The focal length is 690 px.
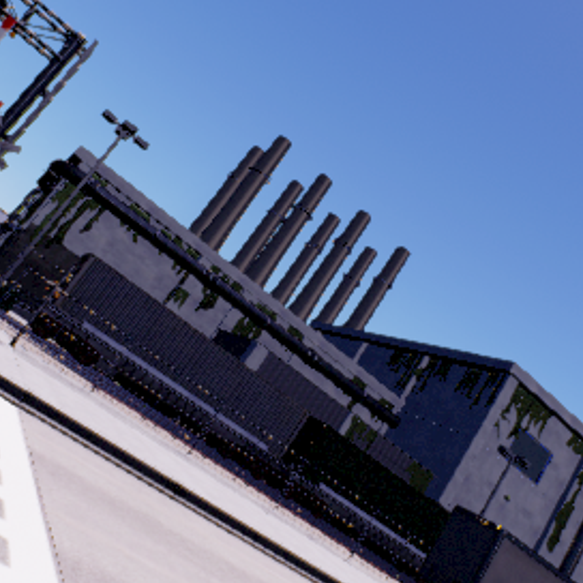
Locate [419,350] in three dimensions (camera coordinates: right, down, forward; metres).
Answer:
(10.58, 4.87, 56.14)

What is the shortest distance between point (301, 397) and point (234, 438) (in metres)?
12.4

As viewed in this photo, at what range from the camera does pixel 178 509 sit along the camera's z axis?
13271 mm

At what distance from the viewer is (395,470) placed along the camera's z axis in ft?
152

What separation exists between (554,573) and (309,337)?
97.2 ft

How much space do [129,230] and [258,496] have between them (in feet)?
83.9

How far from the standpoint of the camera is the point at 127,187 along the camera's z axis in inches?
1781

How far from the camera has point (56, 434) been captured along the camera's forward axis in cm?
1244

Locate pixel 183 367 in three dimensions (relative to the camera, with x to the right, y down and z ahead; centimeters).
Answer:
(-465, 332, 3006)

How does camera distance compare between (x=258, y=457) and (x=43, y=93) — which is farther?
(x=258, y=457)

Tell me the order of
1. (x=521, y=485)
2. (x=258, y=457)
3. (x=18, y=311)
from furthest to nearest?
(x=521, y=485) > (x=18, y=311) > (x=258, y=457)

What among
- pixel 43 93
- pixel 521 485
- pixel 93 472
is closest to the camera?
pixel 93 472

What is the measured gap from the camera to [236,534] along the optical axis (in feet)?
47.8

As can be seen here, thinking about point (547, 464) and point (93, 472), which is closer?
point (93, 472)

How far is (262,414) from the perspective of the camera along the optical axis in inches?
1245

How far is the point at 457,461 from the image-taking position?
150ft

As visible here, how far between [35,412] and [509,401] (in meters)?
40.8

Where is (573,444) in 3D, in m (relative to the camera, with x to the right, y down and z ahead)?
(21.01, 11.40, 50.49)

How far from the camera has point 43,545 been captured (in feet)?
21.3

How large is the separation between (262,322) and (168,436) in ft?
79.4

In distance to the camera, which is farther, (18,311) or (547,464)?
(547,464)

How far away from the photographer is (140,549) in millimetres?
8525

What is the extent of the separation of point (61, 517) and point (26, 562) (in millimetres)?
1884
